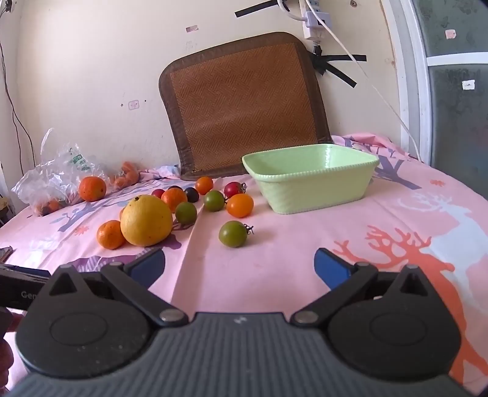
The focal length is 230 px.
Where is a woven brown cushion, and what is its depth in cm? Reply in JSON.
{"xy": [234, 100], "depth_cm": 52.0}
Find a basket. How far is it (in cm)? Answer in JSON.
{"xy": [312, 177], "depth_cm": 23.7}
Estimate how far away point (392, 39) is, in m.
0.414
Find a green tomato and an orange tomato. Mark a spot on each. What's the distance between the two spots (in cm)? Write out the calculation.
Green tomato: pixel (214, 202), depth ≈ 30.6 cm
Orange tomato: pixel (239, 205), depth ≈ 27.5 cm
Offset across the image ≈ 3.4 cm
Depth offset = 30.6 - 27.5 = 3.1 cm
Distance = √(offset across the image² + depth offset²) = √(3.4² + 3.1²) = 4.6 cm
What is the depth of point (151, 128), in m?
0.573
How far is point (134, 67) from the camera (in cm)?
50.9
